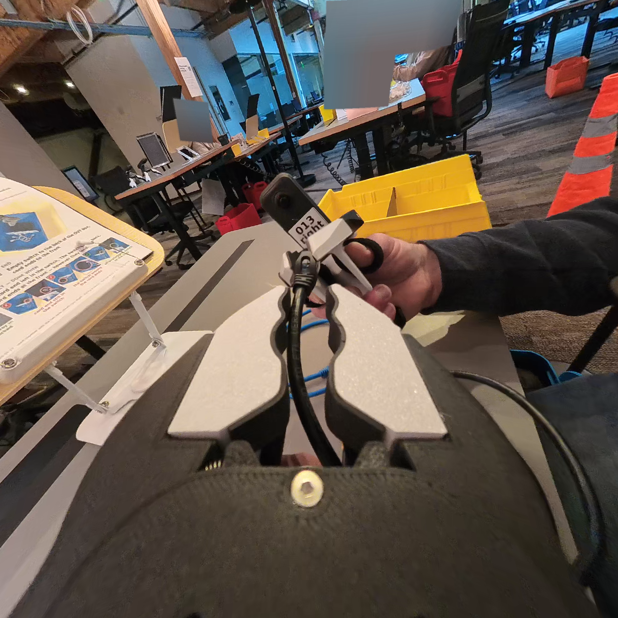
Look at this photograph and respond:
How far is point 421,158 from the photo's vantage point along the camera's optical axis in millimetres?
2568

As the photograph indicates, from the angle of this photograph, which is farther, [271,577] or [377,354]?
[377,354]

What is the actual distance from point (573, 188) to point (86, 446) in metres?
1.683

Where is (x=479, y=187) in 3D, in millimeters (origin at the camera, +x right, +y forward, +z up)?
(1373, 2093, 981)

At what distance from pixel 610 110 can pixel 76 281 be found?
1568mm

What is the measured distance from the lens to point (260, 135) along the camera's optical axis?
3616 mm

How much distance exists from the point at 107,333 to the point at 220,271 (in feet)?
7.321

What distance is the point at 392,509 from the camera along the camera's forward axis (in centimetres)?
4.6

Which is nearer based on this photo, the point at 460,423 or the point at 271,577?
the point at 271,577

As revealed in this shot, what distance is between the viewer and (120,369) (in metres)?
0.525

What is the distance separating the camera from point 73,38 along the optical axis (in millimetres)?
4418

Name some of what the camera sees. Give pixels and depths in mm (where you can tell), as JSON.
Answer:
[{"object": "instruction board", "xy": [60, 267], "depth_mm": 363}, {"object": "orange cone", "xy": [595, 140], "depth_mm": 933}, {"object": "black ethernet cord", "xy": [297, 351]}, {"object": "grey table", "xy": [217, 267], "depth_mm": 753}, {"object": "blue cord", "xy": [320, 374]}]

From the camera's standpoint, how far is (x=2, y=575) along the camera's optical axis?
0.955ft

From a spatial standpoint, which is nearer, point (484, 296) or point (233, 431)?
point (233, 431)

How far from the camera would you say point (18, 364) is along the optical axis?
0.900ft

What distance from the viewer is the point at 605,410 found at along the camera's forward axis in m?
0.256

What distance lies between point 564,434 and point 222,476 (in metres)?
0.357

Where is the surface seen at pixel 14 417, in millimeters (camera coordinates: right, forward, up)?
(-1611, 1421, -597)
